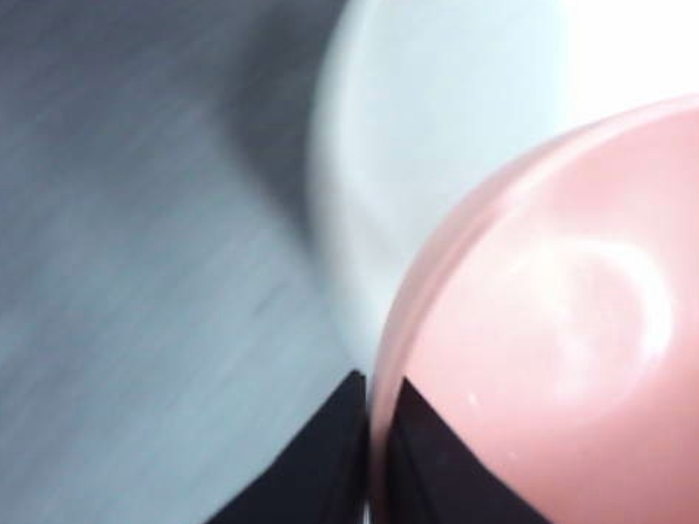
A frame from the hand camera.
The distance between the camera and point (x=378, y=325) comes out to 0.214 m.
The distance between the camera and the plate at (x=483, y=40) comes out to 0.211 m.
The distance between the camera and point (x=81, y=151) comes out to 0.204 m.
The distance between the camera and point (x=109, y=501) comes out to 0.218 m.
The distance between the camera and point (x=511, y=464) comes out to 0.161 m.
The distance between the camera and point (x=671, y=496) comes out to 0.158 m.
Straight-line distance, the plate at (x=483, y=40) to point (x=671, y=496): 0.141 m.
